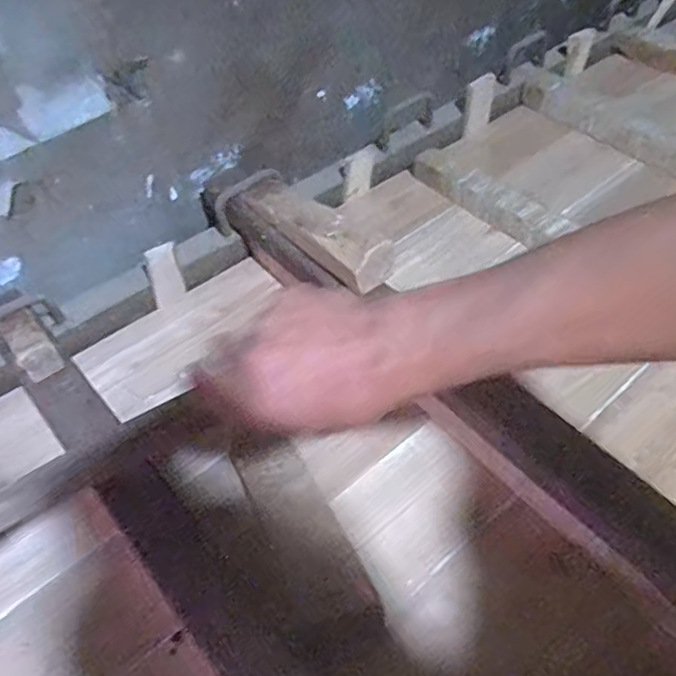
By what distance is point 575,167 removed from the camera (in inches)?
43.64

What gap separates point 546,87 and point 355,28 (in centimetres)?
37.8

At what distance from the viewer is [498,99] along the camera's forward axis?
1155 mm

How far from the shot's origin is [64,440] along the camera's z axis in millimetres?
641

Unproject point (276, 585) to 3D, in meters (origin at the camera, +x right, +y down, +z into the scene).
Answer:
(-0.056, 0.228, 0.557)

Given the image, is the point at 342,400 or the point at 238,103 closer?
the point at 342,400

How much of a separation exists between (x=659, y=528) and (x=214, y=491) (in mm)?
446

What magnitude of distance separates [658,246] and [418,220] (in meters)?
0.71

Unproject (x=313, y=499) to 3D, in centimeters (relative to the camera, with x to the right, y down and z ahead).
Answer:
(-2.5, 16.6, 62.4)

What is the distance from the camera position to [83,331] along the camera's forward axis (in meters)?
0.81

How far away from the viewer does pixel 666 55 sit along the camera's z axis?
1.21 meters

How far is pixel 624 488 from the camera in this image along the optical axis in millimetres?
567

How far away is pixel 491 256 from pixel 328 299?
2.071 ft

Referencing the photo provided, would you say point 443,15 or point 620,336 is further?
point 443,15

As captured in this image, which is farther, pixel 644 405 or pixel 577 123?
pixel 577 123

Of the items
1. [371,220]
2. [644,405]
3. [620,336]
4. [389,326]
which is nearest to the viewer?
[620,336]

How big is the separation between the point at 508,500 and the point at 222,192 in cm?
57.3

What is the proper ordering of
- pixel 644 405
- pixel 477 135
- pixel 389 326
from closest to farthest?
1. pixel 389 326
2. pixel 644 405
3. pixel 477 135

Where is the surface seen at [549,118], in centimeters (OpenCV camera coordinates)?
(39.5, -41.0, 113.3)

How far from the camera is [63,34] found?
2.272 feet

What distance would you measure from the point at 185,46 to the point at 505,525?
70.8 centimetres

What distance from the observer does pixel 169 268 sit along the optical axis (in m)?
0.83

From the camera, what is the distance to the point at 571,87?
1.10m
